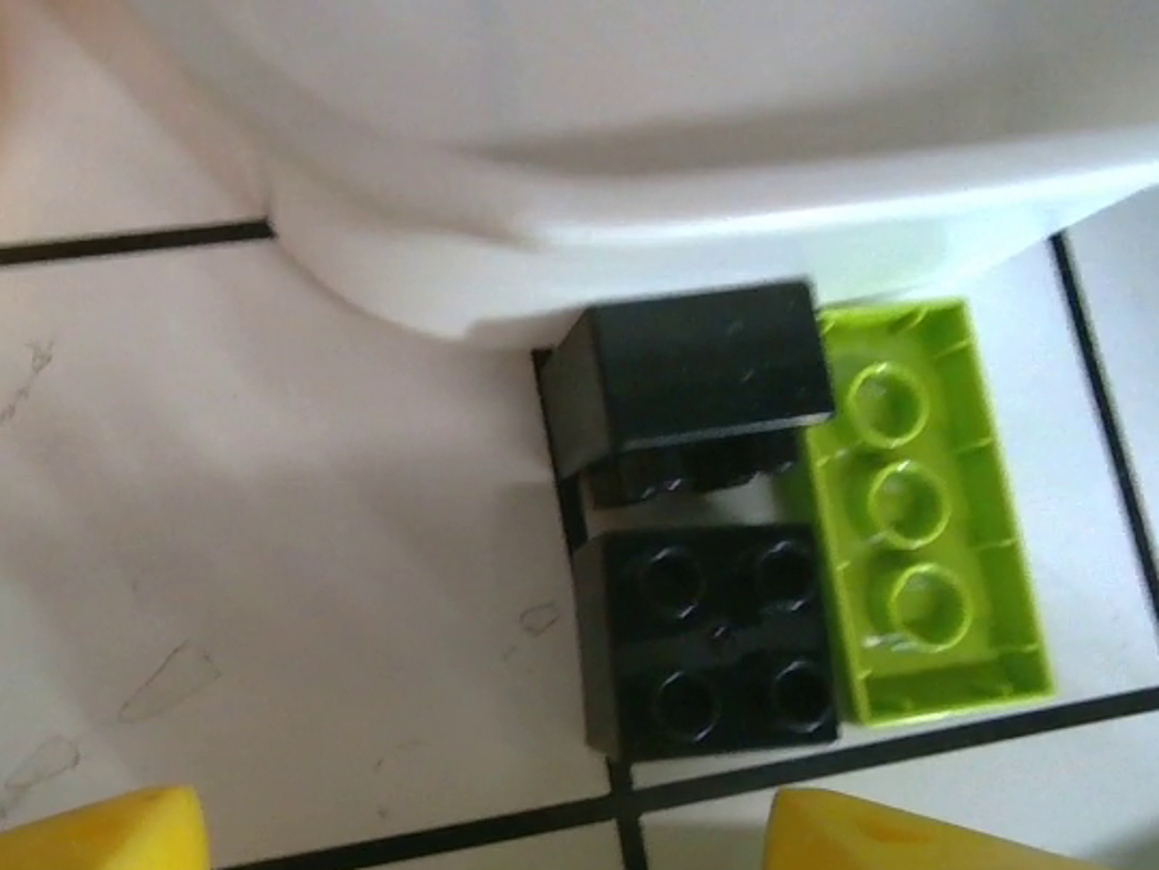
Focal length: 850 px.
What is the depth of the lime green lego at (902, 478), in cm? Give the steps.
Real size ~ 6.4 cm
Edge pixels: (866, 309), (953, 712)
Apparent size = sqrt((953 - 866)**2 + (712 - 309)**2) = 412 px
Distance = focal length * real size / apparent size = 850 * 6.4 / 412 = 13.2 cm
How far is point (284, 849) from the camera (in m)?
0.124
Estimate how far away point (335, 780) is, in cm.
12.6
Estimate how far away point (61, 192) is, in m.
0.136
